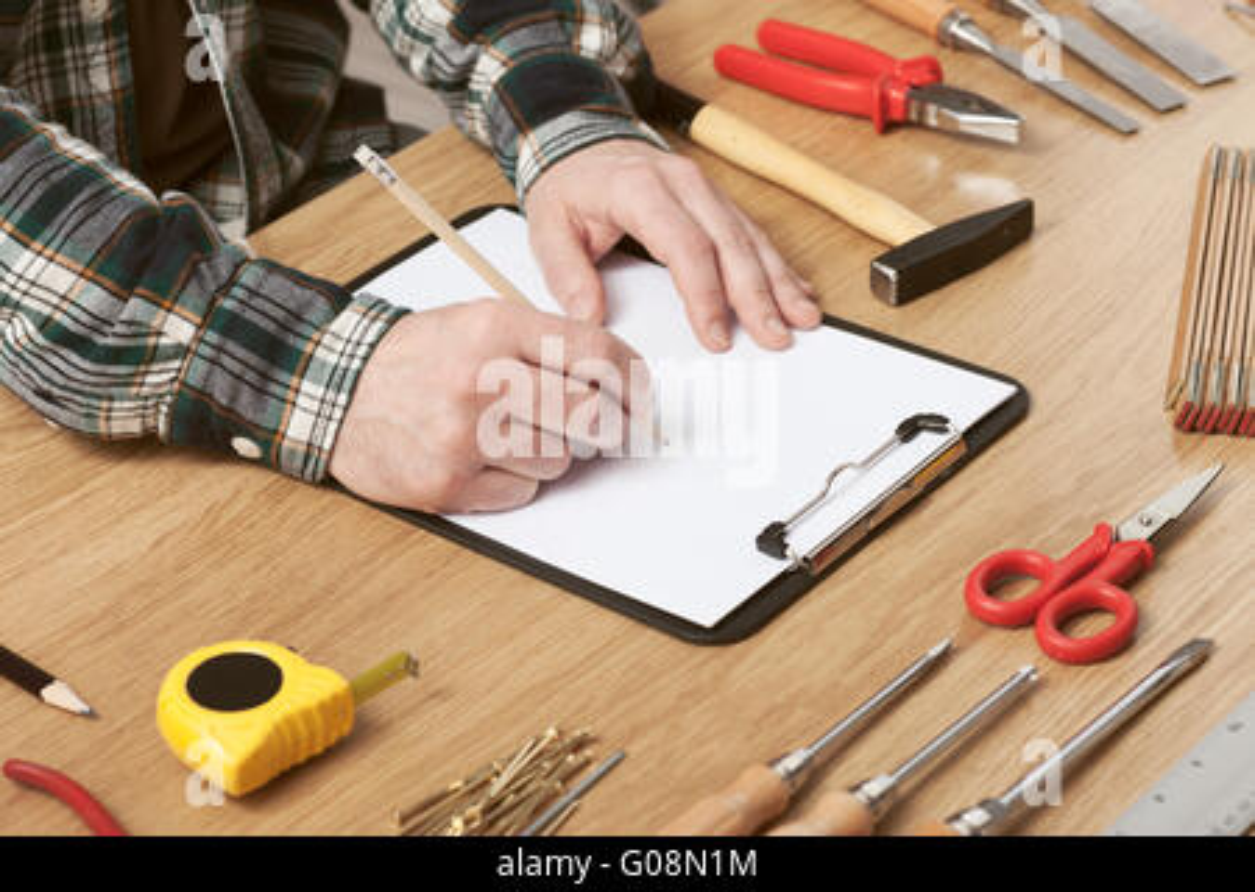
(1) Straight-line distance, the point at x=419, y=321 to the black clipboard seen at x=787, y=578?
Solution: That's roughly 0.212 meters.
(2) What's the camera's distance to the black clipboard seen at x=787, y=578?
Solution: 1.012 meters.
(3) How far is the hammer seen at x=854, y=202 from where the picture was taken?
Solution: Roughly 1.232 meters from the viewpoint.
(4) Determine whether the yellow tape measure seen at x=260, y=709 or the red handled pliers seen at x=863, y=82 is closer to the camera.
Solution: The yellow tape measure, it seems.
